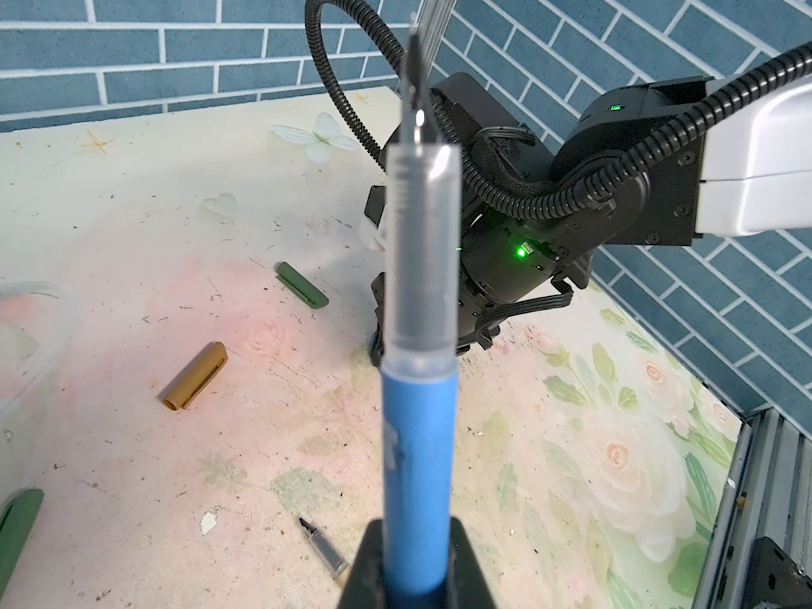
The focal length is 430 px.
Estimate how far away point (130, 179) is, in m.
0.428
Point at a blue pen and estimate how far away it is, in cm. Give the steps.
Position in the image: (408, 477)
Edges: (383, 332), (456, 333)
Size in the image = √((456 - 383)² + (333 - 332)²) = 73 px
Real size ≈ 1.1 cm
Depth = focal length · real size / size in the image = 430 · 1.1 / 73 = 6.5 cm
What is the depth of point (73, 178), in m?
0.404
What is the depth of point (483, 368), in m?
0.449
